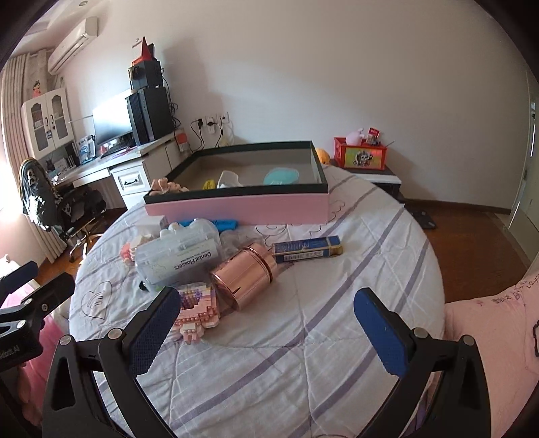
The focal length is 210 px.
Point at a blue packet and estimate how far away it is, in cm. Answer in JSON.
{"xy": [306, 248], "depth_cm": 22.3}
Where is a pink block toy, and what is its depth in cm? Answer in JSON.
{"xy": [197, 310], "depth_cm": 16.3}
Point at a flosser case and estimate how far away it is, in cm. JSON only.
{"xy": [176, 259], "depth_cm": 18.6}
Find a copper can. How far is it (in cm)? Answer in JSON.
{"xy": [244, 276], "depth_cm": 17.6}
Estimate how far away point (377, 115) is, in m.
1.14
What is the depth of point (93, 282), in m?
0.22
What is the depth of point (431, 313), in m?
0.14
